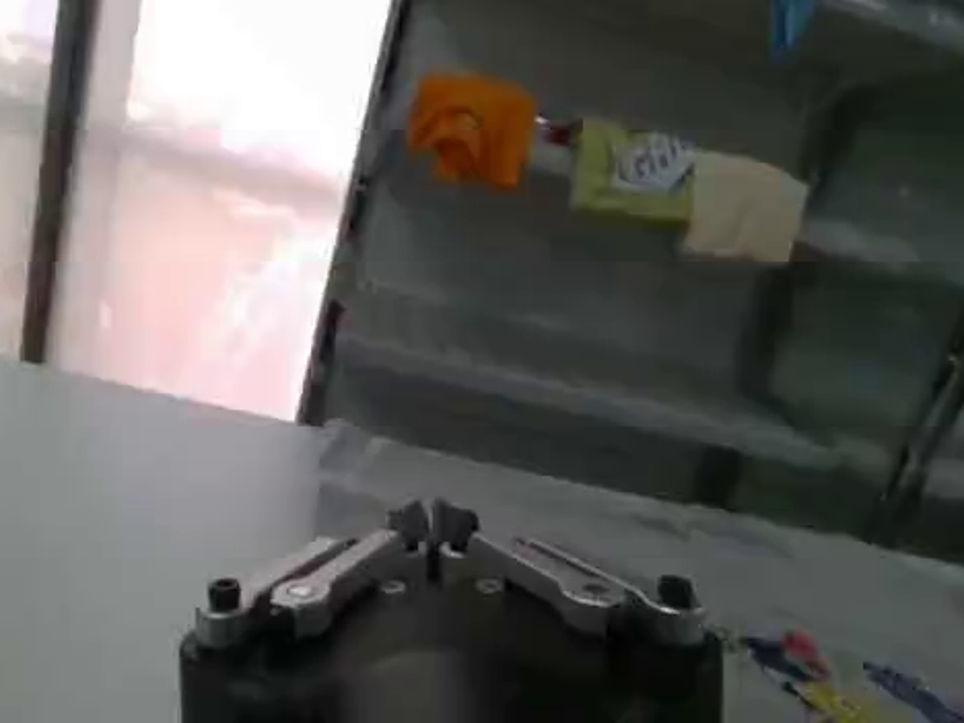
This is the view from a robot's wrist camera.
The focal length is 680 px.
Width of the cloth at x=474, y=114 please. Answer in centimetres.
Close to 18.1 cm.

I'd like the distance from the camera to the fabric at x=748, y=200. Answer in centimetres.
The camera is 106.1 cm from the fabric at x=748, y=200.

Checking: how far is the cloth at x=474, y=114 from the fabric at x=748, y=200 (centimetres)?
approx 45.7 cm

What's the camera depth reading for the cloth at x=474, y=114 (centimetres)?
Maybe 99.6 cm.

